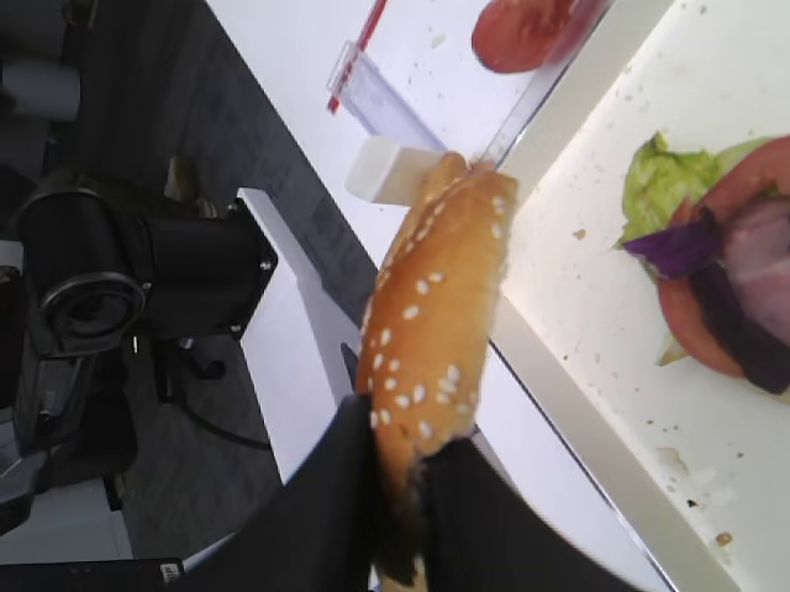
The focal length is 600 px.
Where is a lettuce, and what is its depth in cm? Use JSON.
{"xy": [661, 185], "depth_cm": 23.2}
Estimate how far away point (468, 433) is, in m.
0.095
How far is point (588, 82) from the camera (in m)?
0.276
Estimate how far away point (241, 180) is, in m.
2.014
